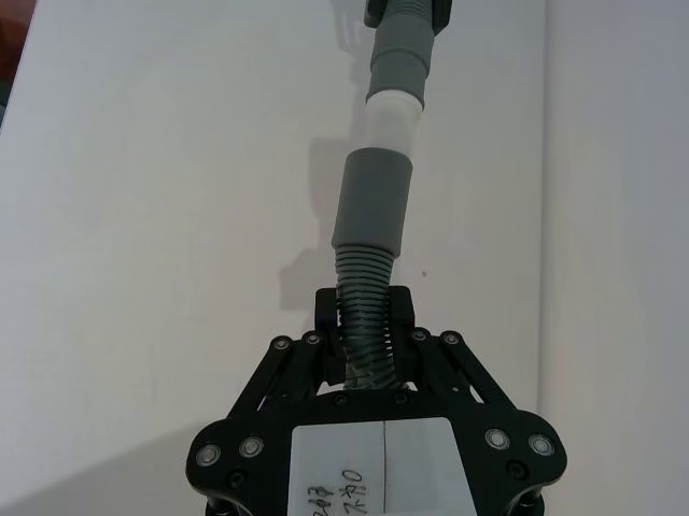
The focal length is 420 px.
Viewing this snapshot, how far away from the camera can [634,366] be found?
0.386 m

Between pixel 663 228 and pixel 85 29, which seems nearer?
pixel 85 29

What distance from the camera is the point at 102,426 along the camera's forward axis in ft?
0.888

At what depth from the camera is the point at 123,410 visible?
0.908 ft

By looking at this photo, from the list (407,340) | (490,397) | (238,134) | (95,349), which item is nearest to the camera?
(490,397)

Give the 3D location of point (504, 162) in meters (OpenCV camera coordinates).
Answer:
(0.153, -0.093, 0.410)

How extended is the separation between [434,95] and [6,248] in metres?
0.354

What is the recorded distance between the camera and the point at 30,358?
0.262 metres

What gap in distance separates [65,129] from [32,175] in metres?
0.038

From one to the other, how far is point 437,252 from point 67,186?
28.8 centimetres

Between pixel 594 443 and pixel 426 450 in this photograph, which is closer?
pixel 426 450

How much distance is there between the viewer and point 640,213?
1.313 ft

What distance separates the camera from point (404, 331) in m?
0.156

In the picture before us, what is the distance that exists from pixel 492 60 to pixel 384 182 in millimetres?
323

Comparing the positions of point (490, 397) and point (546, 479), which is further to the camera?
point (490, 397)

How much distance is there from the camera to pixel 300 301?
1.078 feet

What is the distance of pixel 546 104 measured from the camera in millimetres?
437

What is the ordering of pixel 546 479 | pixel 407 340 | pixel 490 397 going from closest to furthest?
pixel 546 479, pixel 490 397, pixel 407 340

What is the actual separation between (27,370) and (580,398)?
0.451 meters

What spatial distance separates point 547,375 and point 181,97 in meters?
0.400

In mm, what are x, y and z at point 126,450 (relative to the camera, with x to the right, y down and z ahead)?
(-144, 126, 273)

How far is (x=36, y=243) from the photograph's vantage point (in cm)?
27.3

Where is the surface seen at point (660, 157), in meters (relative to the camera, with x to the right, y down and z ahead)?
(0.293, -0.094, 0.391)
